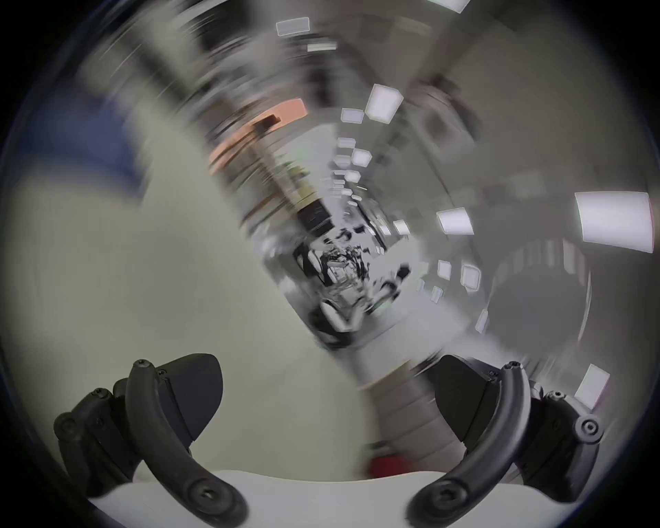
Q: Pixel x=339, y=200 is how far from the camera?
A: 850 cm
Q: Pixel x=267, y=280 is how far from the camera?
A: 101 cm
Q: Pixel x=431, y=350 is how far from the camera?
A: 230 cm
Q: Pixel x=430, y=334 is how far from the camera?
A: 255 cm
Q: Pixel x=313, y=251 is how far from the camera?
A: 398 cm
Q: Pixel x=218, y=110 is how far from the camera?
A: 176 cm
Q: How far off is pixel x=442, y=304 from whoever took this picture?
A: 291 cm
